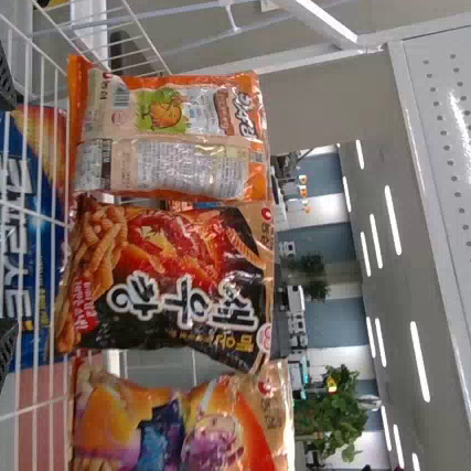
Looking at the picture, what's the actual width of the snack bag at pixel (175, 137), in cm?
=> Best guess: 13.4 cm.
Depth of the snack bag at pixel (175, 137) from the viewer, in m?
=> It's 0.435 m away.
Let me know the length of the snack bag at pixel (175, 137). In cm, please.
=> Estimated 20.8 cm.
